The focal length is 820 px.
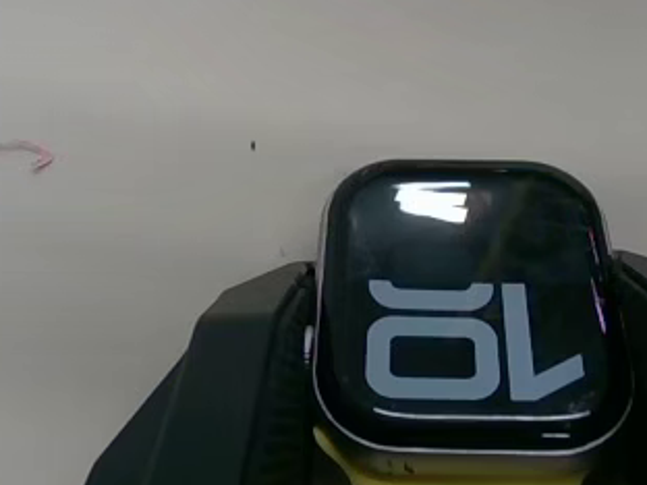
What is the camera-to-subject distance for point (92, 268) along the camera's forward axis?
115 millimetres

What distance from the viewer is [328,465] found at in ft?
0.306

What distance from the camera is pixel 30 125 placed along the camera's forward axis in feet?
0.422

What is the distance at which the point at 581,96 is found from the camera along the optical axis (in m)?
0.119

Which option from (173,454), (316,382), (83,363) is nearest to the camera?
(173,454)

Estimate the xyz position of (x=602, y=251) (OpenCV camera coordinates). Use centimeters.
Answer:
(3.2, 0.1, 9.2)

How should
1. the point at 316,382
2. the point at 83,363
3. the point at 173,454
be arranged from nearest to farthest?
1. the point at 173,454
2. the point at 316,382
3. the point at 83,363

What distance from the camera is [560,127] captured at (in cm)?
11.7

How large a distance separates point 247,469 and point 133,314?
52 millimetres

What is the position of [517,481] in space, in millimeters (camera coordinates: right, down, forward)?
(20, 24, 82)

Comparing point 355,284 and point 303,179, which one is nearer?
point 355,284

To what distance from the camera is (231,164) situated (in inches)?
4.73

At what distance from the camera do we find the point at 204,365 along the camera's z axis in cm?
7.5

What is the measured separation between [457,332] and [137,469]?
3.6cm

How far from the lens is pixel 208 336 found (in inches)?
3.12

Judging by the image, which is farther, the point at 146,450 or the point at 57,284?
the point at 57,284

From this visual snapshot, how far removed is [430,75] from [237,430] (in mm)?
74

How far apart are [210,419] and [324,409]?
2.0 centimetres

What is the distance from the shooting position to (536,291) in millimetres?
89

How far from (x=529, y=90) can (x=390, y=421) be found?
62 millimetres

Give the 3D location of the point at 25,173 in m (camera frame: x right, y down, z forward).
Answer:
(-0.044, -0.010, 0.124)

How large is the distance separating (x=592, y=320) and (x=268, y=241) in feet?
0.155

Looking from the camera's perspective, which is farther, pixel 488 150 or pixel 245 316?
pixel 488 150
